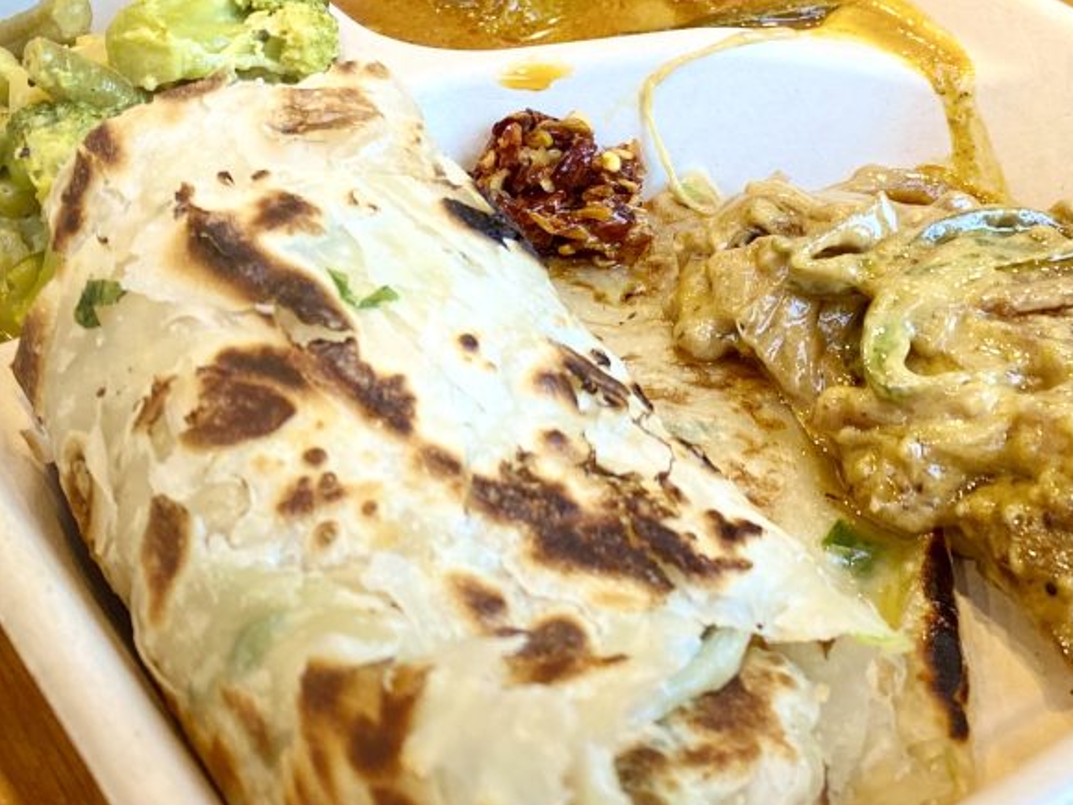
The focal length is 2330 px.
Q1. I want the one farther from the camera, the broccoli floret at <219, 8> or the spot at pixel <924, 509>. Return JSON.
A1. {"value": "broccoli floret at <219, 8>"}

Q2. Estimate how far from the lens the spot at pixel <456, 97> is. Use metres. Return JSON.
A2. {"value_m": 0.430}

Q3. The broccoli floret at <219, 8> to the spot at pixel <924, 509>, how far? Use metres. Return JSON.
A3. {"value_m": 0.155}

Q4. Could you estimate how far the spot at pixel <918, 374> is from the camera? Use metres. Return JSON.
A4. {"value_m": 0.363}

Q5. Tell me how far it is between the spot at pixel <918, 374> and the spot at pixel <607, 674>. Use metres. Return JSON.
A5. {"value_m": 0.087}

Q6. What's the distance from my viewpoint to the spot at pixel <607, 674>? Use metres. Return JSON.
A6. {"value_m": 0.293}

